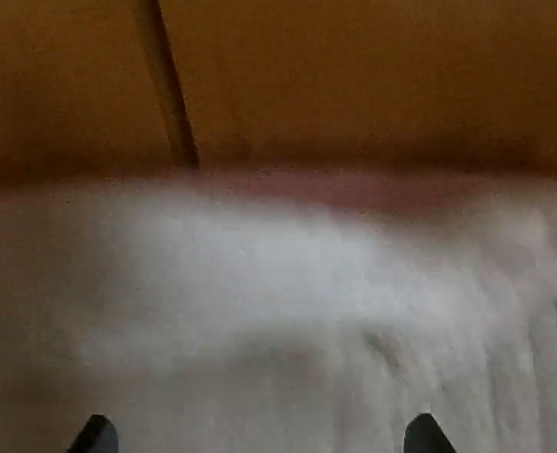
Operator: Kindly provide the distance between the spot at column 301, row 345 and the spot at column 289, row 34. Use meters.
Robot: About 0.15 meters
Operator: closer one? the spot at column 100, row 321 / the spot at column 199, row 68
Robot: The spot at column 100, row 321
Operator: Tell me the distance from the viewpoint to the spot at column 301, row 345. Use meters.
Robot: About 0.19 meters
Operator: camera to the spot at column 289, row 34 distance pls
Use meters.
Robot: About 0.23 meters
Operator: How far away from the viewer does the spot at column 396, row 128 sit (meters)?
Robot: About 0.26 meters
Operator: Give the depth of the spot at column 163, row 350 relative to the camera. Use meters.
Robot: About 0.19 meters
